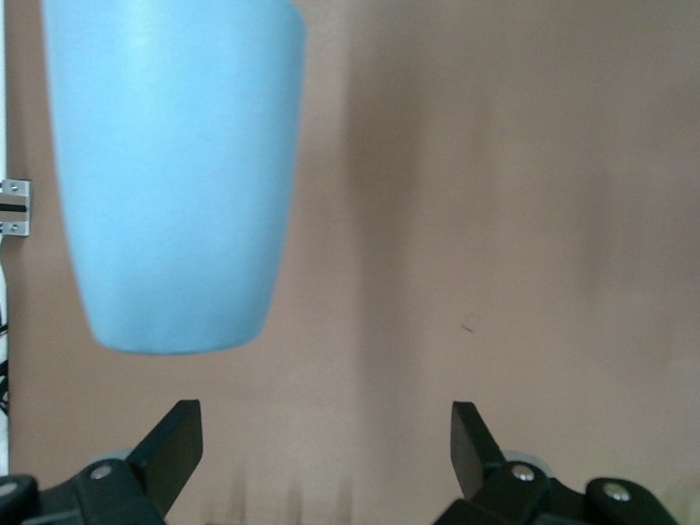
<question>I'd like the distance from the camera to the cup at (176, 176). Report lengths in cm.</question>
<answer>17.5 cm</answer>
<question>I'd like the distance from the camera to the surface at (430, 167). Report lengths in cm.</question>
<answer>57.3 cm</answer>
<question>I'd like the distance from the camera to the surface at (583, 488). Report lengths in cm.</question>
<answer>60.2 cm</answer>
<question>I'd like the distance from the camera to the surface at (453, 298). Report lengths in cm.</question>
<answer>58.8 cm</answer>
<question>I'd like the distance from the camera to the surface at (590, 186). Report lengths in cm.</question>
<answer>56.3 cm</answer>
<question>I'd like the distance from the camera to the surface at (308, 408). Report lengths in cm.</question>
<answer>61.4 cm</answer>
